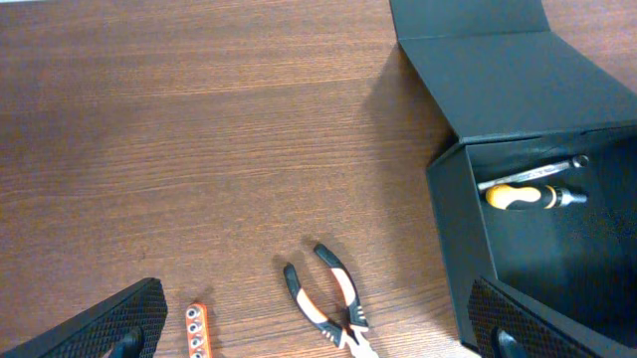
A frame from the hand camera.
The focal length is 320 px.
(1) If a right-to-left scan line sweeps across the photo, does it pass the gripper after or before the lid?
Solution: after
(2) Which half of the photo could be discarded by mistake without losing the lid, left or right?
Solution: left
